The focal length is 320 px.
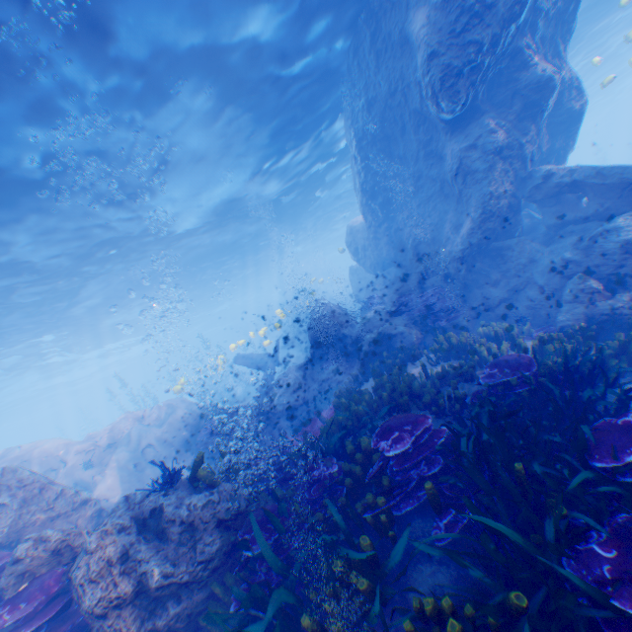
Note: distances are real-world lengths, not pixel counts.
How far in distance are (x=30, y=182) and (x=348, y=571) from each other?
14.0 metres

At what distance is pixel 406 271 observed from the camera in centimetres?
1708

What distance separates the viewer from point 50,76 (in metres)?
7.73

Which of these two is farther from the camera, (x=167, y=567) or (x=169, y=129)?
(x=169, y=129)

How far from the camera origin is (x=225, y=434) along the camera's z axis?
14844mm

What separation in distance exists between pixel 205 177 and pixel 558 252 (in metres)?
14.7

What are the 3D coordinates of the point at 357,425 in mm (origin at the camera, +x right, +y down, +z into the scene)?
(963, 2505, 7254)

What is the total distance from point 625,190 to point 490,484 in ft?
30.2

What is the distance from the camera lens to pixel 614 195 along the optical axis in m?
8.69

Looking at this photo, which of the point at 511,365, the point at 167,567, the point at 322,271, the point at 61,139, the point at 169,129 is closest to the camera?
the point at 167,567

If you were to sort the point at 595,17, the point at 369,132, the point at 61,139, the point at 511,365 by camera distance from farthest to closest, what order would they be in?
the point at 595,17 > the point at 369,132 > the point at 61,139 > the point at 511,365

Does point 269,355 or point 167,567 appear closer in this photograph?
point 167,567

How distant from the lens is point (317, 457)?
5750mm

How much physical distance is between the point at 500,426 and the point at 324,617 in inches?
140

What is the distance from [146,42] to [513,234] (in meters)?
12.6

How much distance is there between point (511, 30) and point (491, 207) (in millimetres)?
4683

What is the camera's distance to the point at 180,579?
14.3 feet

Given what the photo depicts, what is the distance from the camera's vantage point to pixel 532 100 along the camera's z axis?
9961 mm

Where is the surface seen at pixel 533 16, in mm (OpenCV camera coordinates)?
(6568, -9040, 9531)

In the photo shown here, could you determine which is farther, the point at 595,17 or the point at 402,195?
the point at 595,17

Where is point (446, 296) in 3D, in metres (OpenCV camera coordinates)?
(4.92, -0.72, 11.88)

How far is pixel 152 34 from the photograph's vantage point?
7.95 m

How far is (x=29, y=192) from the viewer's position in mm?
10750
